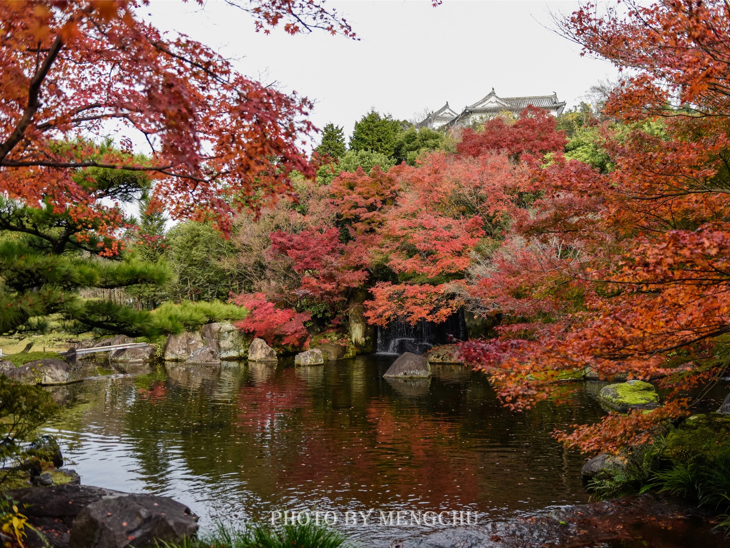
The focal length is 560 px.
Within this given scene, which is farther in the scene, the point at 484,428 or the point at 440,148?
the point at 440,148

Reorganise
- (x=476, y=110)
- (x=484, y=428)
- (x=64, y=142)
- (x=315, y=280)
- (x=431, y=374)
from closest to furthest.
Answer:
1. (x=64, y=142)
2. (x=484, y=428)
3. (x=431, y=374)
4. (x=315, y=280)
5. (x=476, y=110)

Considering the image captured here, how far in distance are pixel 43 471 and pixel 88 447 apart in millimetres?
2418

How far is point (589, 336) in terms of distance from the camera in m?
4.71

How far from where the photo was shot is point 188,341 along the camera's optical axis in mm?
22669

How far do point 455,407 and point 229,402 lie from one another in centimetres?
532

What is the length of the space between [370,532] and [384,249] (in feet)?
50.9

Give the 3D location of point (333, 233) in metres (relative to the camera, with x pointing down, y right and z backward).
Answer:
(-1.63, -1.24, -22.43)

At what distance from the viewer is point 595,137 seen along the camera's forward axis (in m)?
19.5

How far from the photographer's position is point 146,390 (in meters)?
15.1

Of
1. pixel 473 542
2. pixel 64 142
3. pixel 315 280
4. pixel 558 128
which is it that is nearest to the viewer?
pixel 473 542

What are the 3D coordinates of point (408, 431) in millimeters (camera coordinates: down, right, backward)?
(2986, 821, -10605)

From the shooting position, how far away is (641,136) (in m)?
6.69

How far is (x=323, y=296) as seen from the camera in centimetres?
2319

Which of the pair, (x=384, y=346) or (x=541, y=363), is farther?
(x=384, y=346)

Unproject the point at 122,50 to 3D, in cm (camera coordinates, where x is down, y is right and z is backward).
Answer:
(-160, -173, -403)

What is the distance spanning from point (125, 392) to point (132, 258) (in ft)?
32.3

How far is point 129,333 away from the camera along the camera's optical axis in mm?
6692

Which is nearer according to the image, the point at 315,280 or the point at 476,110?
the point at 315,280

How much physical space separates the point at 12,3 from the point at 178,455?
7340 millimetres

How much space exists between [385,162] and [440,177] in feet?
27.4

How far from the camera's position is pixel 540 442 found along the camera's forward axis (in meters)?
9.55

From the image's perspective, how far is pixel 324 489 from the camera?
24.5 ft
